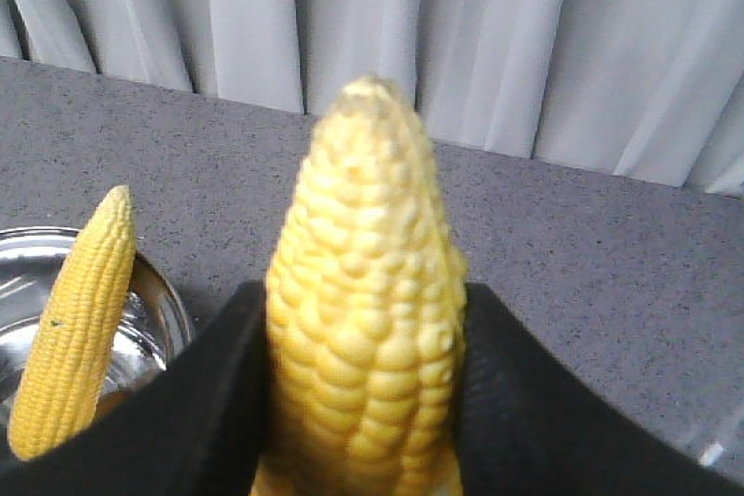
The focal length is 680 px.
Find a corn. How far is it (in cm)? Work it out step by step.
Location: (67, 363)
Edge pixels: (43, 313), (112, 334)
Apparent size = √((112 - 43)² + (334 - 313)²) = 72 px
Actual size ≈ 4.4 cm
Distance from the camera = focal length × actual size / apparent size = 680 × 4.4 / 72 = 41.6 cm
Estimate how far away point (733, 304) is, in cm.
59.1
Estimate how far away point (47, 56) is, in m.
0.774
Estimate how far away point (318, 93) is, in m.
0.726
